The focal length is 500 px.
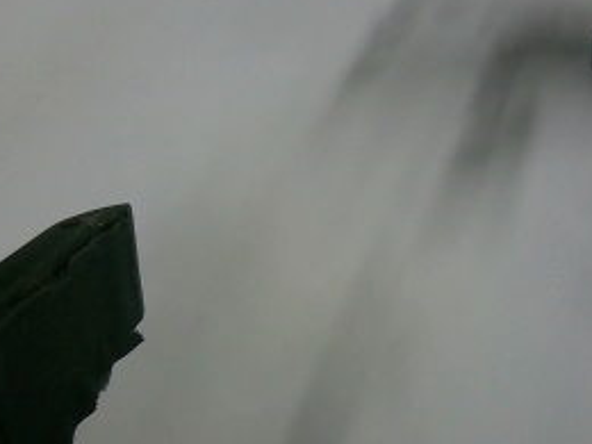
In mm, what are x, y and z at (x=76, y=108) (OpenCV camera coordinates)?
(-122, -64, 285)

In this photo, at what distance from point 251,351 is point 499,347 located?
4.49 inches

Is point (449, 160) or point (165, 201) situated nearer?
point (165, 201)

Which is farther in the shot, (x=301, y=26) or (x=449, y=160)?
(x=301, y=26)

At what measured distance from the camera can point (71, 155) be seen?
26.9cm

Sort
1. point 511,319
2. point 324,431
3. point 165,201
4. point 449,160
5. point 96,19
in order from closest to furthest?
point 324,431, point 511,319, point 165,201, point 449,160, point 96,19

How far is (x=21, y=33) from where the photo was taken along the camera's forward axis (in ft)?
1.03

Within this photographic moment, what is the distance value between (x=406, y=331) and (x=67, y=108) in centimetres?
22.0

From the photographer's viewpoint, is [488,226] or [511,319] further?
[488,226]

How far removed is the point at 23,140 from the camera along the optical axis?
0.27 m

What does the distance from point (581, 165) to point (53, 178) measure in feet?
0.96

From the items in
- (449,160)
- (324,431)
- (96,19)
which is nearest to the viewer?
(324,431)

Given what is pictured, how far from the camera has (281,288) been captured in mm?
236

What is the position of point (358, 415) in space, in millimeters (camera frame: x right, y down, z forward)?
(27, 81, 208)

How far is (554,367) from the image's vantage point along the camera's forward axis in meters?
0.22

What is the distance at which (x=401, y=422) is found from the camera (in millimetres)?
207

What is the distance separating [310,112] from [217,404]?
0.17m

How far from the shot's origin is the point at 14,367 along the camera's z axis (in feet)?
0.20

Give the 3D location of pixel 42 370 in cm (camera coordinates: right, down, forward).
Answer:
(-3.2, 1.9, 6.6)

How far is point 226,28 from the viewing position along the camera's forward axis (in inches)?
12.73

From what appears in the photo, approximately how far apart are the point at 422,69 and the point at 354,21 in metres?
0.06

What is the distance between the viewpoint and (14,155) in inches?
10.53

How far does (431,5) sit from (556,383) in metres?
0.27
